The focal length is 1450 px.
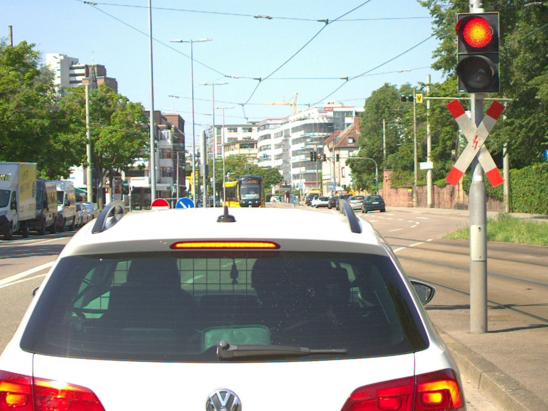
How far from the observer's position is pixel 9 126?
213ft

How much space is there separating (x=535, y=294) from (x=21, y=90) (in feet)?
157

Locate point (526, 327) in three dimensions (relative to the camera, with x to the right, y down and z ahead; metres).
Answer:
(2.51, 1.21, 14.46)

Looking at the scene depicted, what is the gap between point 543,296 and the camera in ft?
61.7

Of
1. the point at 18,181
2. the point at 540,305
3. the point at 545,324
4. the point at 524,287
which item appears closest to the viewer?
the point at 545,324

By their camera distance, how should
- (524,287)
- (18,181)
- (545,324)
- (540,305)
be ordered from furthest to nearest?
1. (18,181)
2. (524,287)
3. (540,305)
4. (545,324)

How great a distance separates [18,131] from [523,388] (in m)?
65.6

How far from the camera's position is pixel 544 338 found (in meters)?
13.4

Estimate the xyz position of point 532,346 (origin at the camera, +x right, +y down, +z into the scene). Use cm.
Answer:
(227, 123, 1279)

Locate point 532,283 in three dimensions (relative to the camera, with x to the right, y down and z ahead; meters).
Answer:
(3.82, 1.14, 21.54)

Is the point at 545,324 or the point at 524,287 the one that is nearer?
the point at 545,324

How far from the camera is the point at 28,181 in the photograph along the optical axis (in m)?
59.1

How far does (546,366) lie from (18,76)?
5643 cm

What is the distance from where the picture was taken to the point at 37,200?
60929 mm

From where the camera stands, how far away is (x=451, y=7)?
6298cm

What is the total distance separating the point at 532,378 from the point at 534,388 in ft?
1.80

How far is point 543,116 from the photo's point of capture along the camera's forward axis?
194ft

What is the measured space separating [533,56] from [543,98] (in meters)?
4.15

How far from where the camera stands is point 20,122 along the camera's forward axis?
213 ft

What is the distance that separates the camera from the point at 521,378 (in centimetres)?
1057

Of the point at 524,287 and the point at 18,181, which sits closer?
the point at 524,287

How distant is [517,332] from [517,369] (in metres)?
2.94
